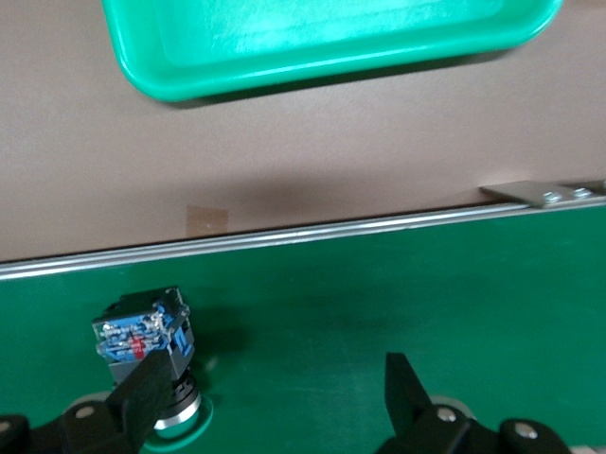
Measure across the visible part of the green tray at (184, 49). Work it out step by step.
Actual span: about 21.8 cm
Edge pixels: (115, 50), (495, 50)
Span in pixels = 495 - 115 = 380 px
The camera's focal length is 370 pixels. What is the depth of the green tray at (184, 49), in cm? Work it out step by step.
Distance from the camera = focal length * actual span / span in pixels = 370 * 21.8 / 380 = 21.2 cm
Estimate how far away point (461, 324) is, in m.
0.20
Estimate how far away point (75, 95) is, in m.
0.24
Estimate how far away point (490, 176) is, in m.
0.25
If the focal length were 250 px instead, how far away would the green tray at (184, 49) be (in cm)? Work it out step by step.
Distance from the camera = focal length * actual span / span in pixels = 250 * 21.8 / 380 = 14.3 cm
